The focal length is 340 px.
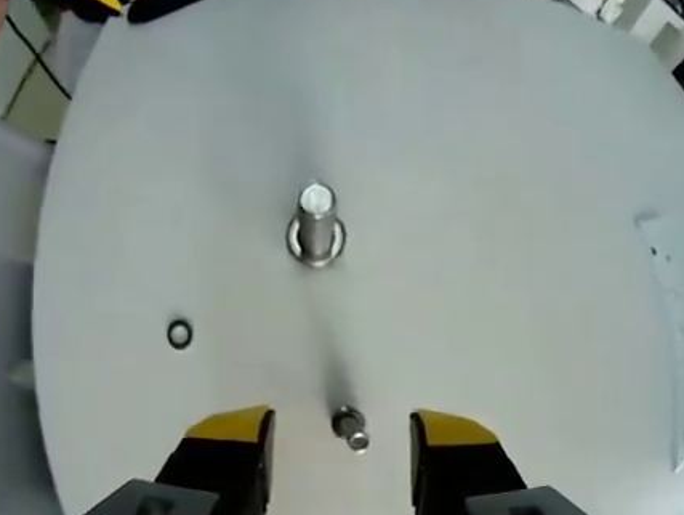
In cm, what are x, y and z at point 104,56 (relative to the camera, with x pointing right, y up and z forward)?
(-27.0, 23.6, 27.1)

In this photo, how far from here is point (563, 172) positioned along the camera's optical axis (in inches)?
10.12

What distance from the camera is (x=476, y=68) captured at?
289 millimetres

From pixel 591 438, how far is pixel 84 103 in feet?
1.817

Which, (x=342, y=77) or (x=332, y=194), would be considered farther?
(x=342, y=77)

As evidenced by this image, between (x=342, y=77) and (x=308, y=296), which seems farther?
(x=342, y=77)

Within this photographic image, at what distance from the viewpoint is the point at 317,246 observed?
0.605 feet

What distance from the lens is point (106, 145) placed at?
0.758 ft

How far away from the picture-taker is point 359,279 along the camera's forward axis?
21.1cm

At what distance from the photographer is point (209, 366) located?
0.612ft

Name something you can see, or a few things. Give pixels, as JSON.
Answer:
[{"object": "small upright bolt", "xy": [351, 429]}]

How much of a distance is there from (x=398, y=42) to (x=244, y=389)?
33.1 centimetres

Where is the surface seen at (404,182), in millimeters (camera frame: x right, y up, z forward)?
(45, 53, 235)

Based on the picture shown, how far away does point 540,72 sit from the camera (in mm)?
305

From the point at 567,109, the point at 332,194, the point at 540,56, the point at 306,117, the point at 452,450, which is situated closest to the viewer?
the point at 452,450

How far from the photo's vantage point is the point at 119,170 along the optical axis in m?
0.224

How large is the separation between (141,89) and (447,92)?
28.3cm

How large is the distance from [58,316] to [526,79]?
19.18 inches
